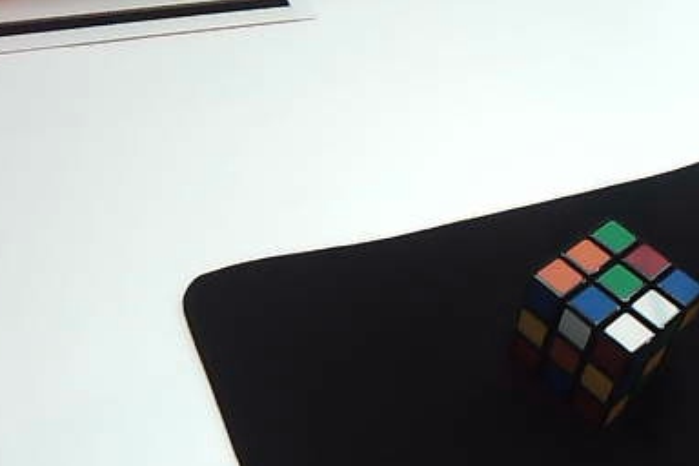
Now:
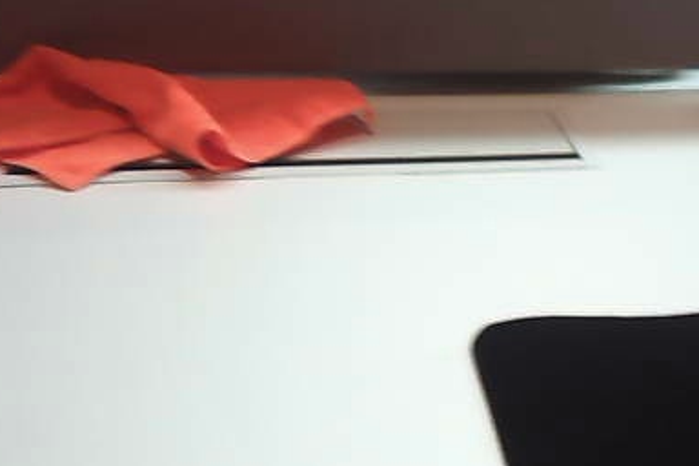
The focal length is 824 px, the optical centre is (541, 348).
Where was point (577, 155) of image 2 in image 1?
[284, 0]
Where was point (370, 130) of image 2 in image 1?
out of view
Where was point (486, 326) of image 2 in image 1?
[195, 280]
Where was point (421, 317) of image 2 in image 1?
[119, 270]
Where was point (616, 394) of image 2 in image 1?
[344, 349]
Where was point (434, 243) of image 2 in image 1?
[121, 155]
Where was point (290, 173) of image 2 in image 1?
out of view
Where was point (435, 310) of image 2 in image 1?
[135, 257]
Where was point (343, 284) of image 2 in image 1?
[15, 232]
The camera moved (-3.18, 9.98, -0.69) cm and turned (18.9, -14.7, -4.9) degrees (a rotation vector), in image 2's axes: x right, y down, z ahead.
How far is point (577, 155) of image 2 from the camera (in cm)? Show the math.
In image 1: (284, 0)
Lens distortion: small
Corrected for the turn = (284, 0) rotated by (-18.9, 14.7, 4.9) degrees = (531, 289)
Shift in y = 289 - 155 = 134 px
Pixels from centre = 289 - 348 = -59 px
Depth = (focal length * move down - pixels from centre * move ahead) / shift = (824 * 9.98 - (-59) * (-0.69)) / 134 = (8223.52 - 40.71) / 134 = 8182.81 / 134 = 61.1 cm
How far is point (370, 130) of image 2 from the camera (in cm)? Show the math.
In image 1: out of view, so can't triangulate
Depth ≈ 61.5 cm
